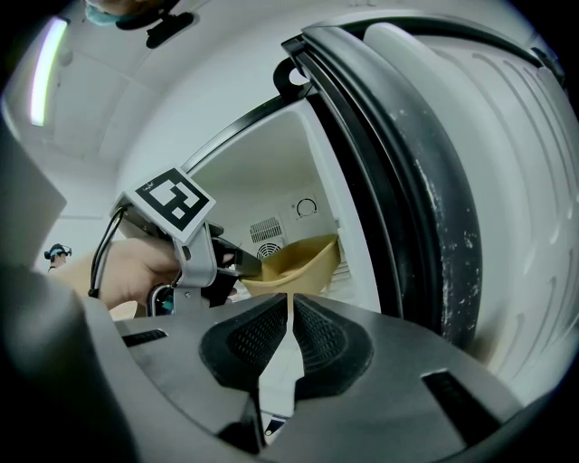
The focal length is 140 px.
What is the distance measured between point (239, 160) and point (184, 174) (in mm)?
65

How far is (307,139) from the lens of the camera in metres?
0.14

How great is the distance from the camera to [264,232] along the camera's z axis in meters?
0.36

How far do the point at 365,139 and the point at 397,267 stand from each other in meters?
0.06

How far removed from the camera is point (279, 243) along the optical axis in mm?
337

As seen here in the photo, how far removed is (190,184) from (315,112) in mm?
139

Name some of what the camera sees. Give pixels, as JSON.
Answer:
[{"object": "container", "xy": [294, 261]}, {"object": "fridge door", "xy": [452, 180]}]

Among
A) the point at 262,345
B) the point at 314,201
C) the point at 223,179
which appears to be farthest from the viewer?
the point at 314,201

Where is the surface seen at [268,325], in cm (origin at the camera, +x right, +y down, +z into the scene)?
(-1.5, 6.5, 8.0)

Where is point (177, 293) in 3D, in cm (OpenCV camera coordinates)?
(-9.4, 5.5, 8.9)

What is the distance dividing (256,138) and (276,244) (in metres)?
0.25

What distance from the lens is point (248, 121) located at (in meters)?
0.12

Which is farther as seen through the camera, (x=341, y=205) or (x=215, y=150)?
(x=215, y=150)

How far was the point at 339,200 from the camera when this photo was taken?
96 mm

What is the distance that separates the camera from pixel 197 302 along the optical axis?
0.10 metres

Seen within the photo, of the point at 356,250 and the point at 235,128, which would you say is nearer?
the point at 356,250

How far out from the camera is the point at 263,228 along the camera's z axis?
35.9 centimetres

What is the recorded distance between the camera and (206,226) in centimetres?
11.8
